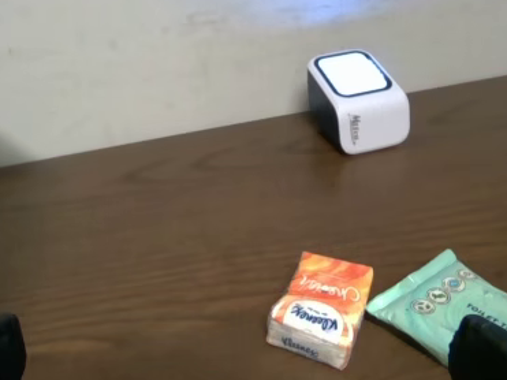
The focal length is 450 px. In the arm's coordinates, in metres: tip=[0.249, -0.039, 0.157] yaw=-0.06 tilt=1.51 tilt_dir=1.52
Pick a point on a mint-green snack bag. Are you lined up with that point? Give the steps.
Mint-green snack bag: at (440, 293)
Going straight down, the gripper lands: below the picture
Offset right in the picture ≈ 0.128 m
Offset up in the picture ≈ 0.160 m
Picture right, in the arm's axes = (cos(yaw), sin(yaw)) = (cos(-0.06), sin(-0.06)) = (0.998, -0.060)
Picture up, in the arm's axes = (-sin(yaw), cos(yaw)) = (0.060, 0.998)
Move = offset right × picture right + offset up × picture up = 0.128 × (0.998, -0.060) + 0.160 × (0.060, 0.998) = (0.137, 0.152) m
Target = tip + move = (0.249, -0.039) + (0.137, 0.152) = (0.386, 0.113) m
Distance to move = √(0.137² + 0.152²) = 0.205 m
Lined up (within 0.02 m)? 0.205 ≥ 0.02, so no
